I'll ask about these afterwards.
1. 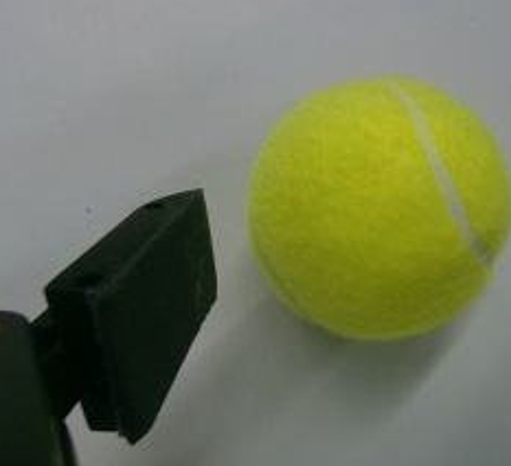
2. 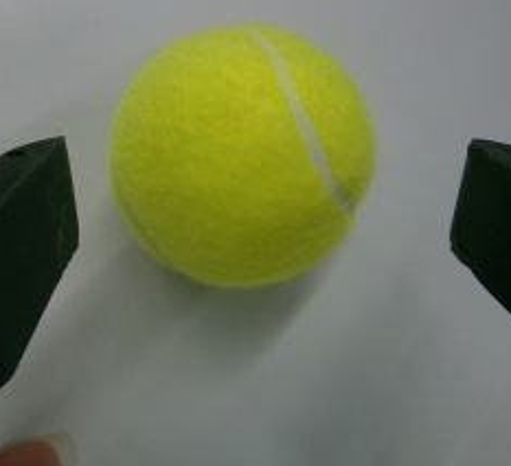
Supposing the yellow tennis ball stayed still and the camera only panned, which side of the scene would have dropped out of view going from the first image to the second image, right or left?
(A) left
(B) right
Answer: (A) left
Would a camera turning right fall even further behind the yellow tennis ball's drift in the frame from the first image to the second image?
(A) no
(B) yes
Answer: (B) yes
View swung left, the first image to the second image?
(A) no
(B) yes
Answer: (A) no
